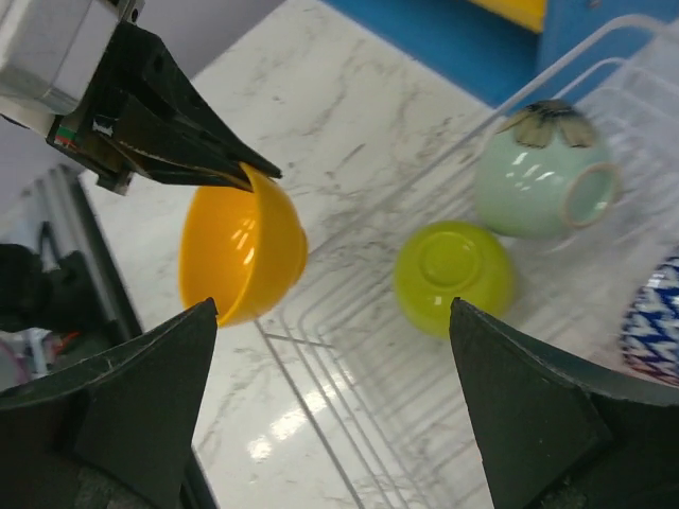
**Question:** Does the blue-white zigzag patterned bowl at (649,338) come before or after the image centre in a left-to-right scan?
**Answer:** After

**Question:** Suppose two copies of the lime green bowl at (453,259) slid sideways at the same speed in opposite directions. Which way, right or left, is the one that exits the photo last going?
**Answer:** Left

